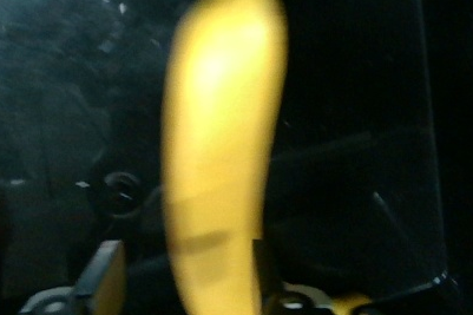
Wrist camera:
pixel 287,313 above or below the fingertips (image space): Below.
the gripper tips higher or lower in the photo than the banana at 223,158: Lower.
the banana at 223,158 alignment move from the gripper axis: 0.5 inches right and 1.5 inches up.
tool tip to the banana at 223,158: 1.6 inches.
